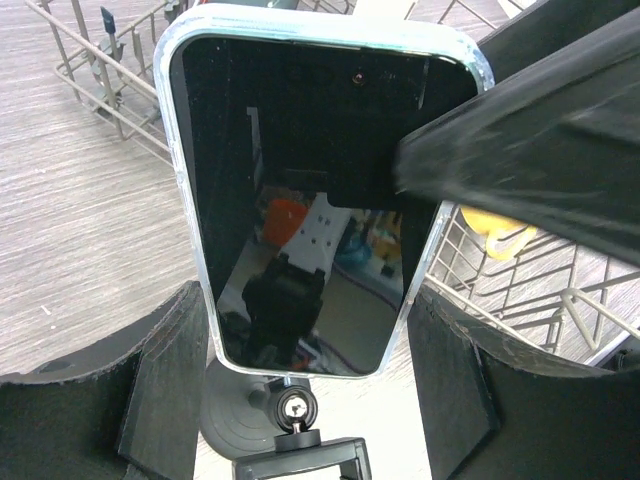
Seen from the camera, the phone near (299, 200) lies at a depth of 11 cm.
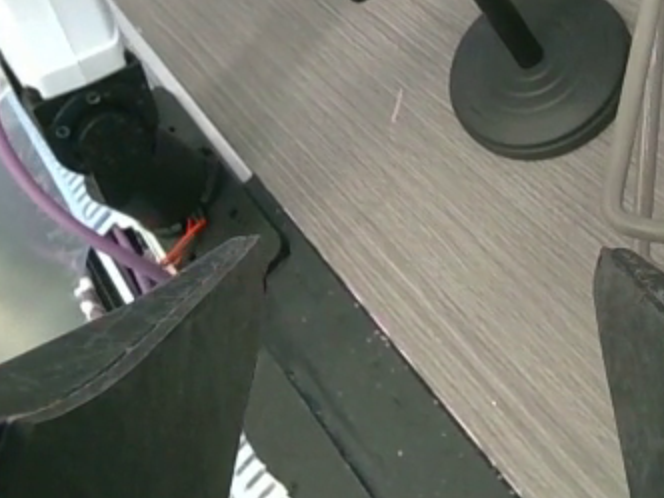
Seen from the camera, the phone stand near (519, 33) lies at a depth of 41 cm.
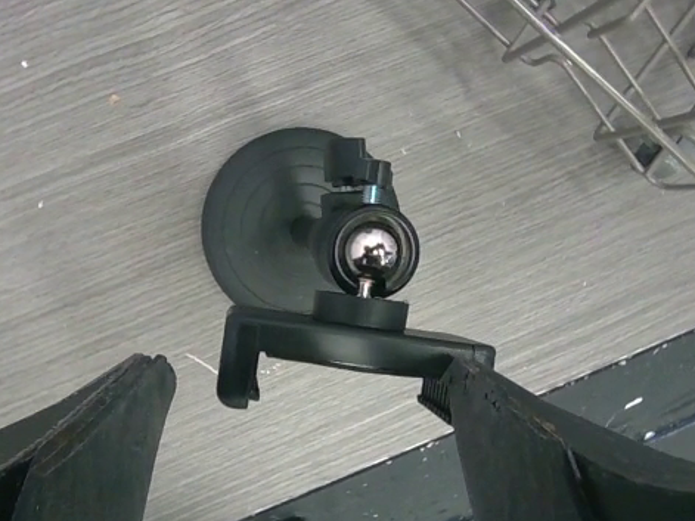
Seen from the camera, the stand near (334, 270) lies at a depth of 16 cm.
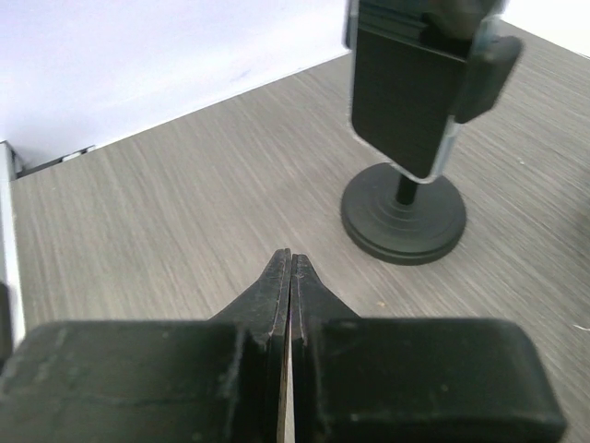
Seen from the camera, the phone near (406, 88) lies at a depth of 19 cm.
